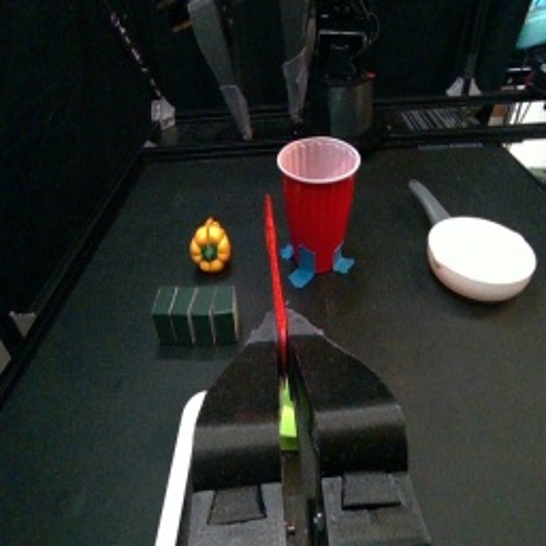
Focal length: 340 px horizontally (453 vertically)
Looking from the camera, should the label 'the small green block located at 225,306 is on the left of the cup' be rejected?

no

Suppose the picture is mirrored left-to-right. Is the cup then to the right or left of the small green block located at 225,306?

left

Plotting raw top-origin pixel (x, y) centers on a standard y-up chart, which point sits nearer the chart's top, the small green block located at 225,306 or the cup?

the small green block

